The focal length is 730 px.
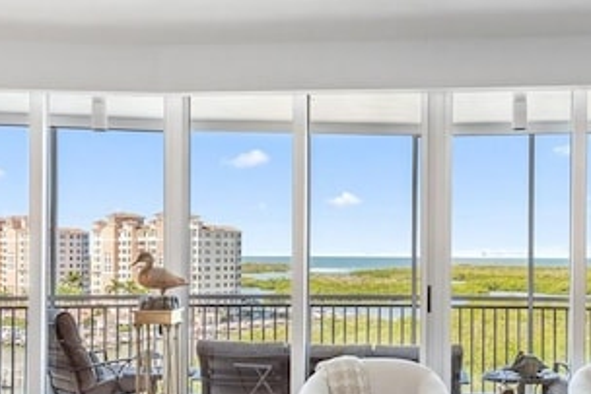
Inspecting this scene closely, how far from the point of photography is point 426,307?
471 centimetres

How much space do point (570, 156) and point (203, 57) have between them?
2.41 metres

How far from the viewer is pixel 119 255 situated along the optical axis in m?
5.12

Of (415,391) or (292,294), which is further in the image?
(292,294)

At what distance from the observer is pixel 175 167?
16.7 ft

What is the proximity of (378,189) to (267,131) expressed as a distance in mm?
856

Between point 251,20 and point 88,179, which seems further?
point 88,179

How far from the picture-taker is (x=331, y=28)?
4275 millimetres

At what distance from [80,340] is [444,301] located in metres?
2.43

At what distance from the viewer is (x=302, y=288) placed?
16.1 ft

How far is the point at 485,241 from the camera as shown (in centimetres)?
468

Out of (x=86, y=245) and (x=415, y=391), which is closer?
(x=415, y=391)

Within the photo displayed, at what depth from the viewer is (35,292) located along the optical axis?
16.6 feet

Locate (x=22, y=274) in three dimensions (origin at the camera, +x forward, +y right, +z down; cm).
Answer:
(514, -181, 53)

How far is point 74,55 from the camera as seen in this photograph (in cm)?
481

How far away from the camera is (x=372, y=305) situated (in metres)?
4.84

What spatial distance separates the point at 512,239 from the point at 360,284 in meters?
1.05

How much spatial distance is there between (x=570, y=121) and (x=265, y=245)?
2.18m

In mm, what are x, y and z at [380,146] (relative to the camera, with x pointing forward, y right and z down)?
(4887, 573, -336)

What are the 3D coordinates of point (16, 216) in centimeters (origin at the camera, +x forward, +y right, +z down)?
(515, -185, 14)

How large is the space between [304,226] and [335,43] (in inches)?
47.8
